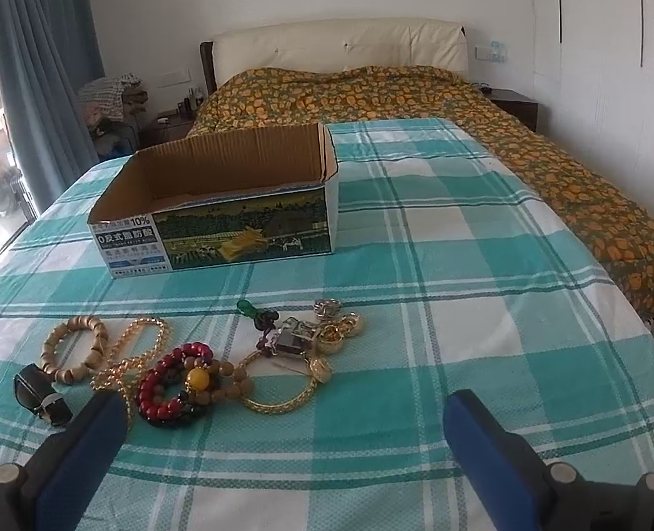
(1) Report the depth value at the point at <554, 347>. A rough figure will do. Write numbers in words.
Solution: twenty-nine centimetres
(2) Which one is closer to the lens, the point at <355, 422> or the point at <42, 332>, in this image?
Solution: the point at <355, 422>
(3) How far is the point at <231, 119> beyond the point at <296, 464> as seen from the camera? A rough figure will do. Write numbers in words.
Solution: one hundred seventy-four centimetres
